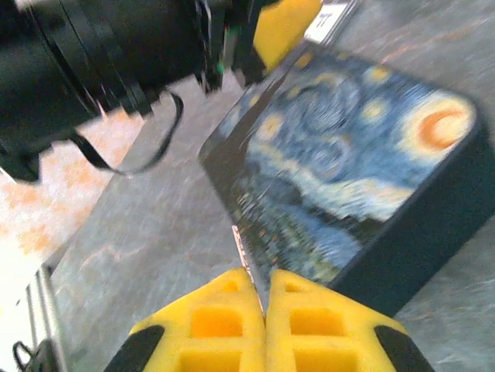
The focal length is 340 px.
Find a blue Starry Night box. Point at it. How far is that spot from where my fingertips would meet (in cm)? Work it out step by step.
Where the fingertips would meet: at (268, 288), depth ~ 9.3 cm
Blue Starry Night box: at (353, 171), depth ~ 16.7 cm
Ahead = object depth - fingertip depth = 16.7 - 9.3 = 7.4 cm
Right of the fingertips ~ 4.2 cm
Down from the fingertips ~ -3.0 cm
Distance = sqrt(ahead**2 + right**2 + down**2) = sqrt(7.4**2 + 4.2**2 + (-3.0)**2) = 9.0 cm
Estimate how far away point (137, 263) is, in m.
0.407
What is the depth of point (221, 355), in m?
0.059
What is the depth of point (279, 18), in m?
0.223
